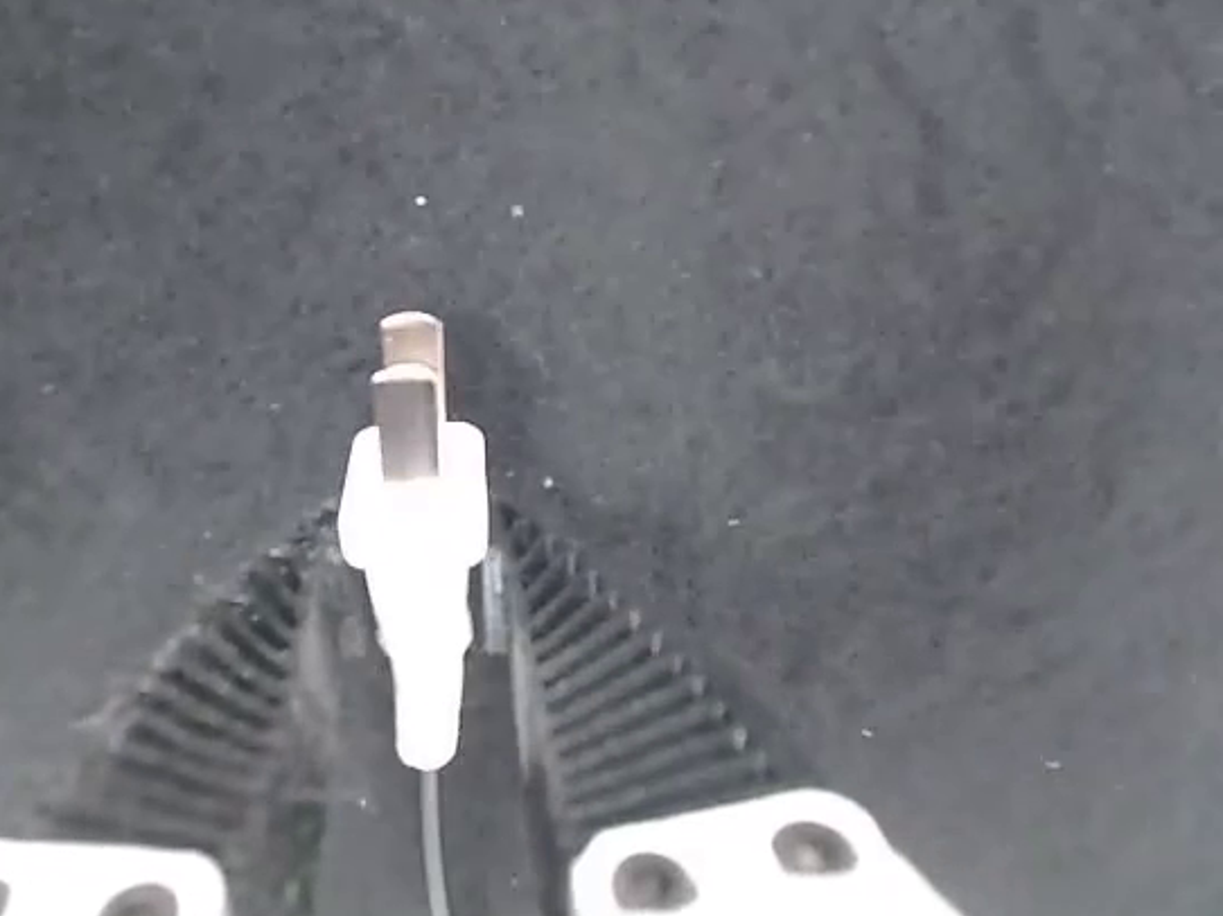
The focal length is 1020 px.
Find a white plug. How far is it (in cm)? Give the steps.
Location: (418, 538)
Edges: (339, 542), (486, 542)
Span in the image = 486 − 339 = 147 px
Physical span ≈ 1.6 cm
Distance from the camera = focal length × physical span / span in the image = 1020 × 1.6 / 147 = 11.1 cm
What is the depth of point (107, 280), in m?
0.116
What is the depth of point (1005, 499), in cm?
13.6
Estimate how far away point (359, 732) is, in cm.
13.6
